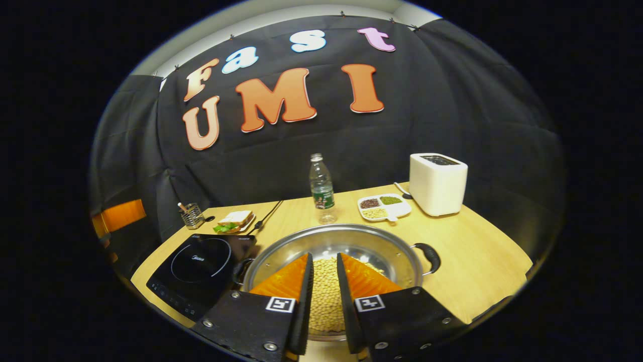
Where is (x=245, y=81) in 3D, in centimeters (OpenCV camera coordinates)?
(-34.7, -52.9, 51.7)

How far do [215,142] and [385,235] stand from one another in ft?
2.613

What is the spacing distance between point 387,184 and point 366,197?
24.3 cm

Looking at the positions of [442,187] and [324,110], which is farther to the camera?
[324,110]

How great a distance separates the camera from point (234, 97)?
54.8cm

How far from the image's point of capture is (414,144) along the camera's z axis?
64.0cm

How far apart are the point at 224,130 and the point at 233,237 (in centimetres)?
56.0

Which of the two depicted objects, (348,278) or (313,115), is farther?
(313,115)

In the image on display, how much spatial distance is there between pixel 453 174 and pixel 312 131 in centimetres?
54.6

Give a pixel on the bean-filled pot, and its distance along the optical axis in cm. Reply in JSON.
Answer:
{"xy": [374, 241], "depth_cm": 26.2}

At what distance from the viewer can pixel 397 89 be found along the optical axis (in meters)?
0.555

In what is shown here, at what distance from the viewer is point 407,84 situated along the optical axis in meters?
0.539

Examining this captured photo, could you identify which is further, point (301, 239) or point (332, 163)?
point (332, 163)

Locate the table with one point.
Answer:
(477, 261)

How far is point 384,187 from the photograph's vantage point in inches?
24.44

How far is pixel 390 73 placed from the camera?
0.525 m

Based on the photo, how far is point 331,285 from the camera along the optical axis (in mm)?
216

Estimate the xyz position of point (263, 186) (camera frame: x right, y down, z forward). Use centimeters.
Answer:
(-27.5, 0.7, 71.7)

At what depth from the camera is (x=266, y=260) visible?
0.794 ft
